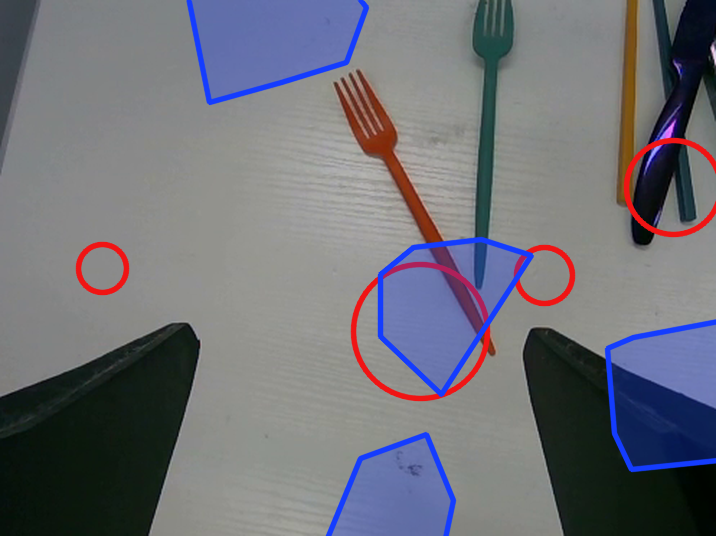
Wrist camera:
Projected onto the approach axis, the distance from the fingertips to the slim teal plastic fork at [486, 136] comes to 0.18 m.
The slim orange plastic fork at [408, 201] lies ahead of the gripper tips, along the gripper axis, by 0.15 m.
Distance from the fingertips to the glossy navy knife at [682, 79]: 0.26 m.
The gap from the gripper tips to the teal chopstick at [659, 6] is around 0.29 m.
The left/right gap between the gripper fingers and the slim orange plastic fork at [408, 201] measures 0.02 m right.
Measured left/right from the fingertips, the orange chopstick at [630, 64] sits 0.15 m right.
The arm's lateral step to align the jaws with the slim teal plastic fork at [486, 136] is 0.06 m right.
